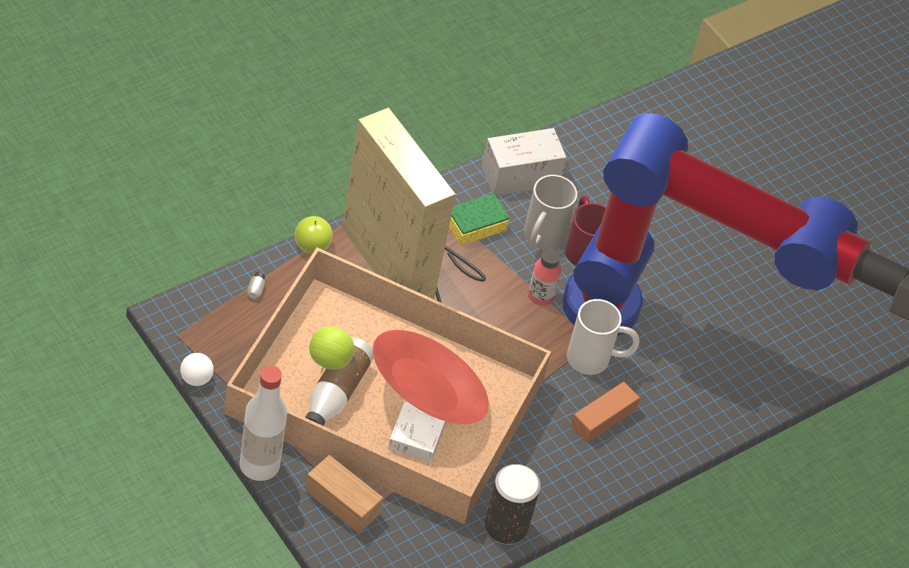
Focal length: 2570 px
1. Can you tell how far pixel (668, 278) is from the camera? I need it in m. No need to be exact.
4.1 m
2. How much is the distance from pixel (530, 127) to the ball at (197, 369)? I need it in m. No need to be exact.
1.8 m
3. Figure out the depth difference between pixel (530, 127) and the closer box at (397, 204)
I need it in m. No need to be exact.
1.6 m
4. The bottle at (339, 384) — depth? I need it in m. No need to be exact.
3.9 m
5. How far is the plug at (256, 285) from where the picture was taken? I need it in m. No need to be exact.
4.0 m
6. I'd like the distance from the camera to pixel (728, 257). I need it in m. No need to be exact.
4.2 m
7. What depth would a depth sensor at the camera report for pixel (229, 477)? I need it in m. No need to be exact.
4.9 m
